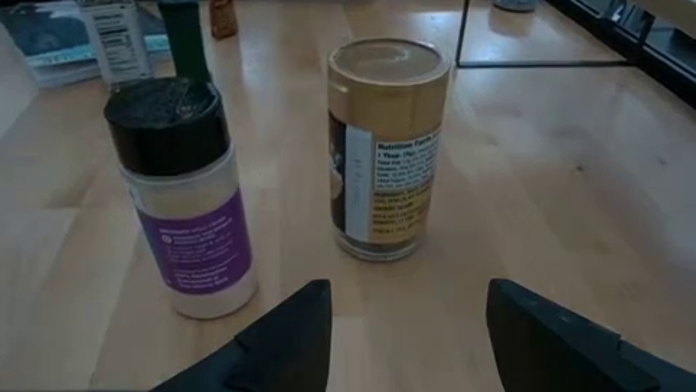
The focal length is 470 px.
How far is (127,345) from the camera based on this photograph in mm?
230

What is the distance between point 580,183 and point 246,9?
48.0 centimetres

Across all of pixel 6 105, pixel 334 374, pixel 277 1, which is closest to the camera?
pixel 334 374

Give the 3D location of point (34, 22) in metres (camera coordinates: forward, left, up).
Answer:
(0.542, 0.351, 0.195)

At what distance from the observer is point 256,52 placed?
1.691ft

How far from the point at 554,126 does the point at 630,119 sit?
75 mm

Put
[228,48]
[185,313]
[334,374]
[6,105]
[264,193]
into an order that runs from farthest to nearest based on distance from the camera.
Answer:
[228,48]
[6,105]
[264,193]
[185,313]
[334,374]

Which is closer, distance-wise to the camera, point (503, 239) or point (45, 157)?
point (503, 239)

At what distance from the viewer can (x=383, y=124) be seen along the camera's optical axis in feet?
0.71

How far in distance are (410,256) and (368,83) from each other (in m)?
0.12

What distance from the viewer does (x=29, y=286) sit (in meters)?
0.26

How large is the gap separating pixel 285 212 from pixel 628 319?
21.0cm

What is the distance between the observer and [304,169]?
13.64 inches

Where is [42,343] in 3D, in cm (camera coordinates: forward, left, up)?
(23.1, 15.0, -7.3)

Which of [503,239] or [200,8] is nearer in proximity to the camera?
[503,239]

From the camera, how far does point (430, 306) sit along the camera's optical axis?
0.817ft

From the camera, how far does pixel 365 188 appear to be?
0.24m

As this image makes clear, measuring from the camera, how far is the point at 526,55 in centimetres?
52.1

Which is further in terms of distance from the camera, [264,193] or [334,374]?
[264,193]

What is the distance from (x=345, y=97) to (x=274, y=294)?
113 millimetres

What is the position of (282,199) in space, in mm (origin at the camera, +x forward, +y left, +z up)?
(319, 45, -3)

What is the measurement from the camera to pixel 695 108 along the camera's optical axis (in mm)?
431
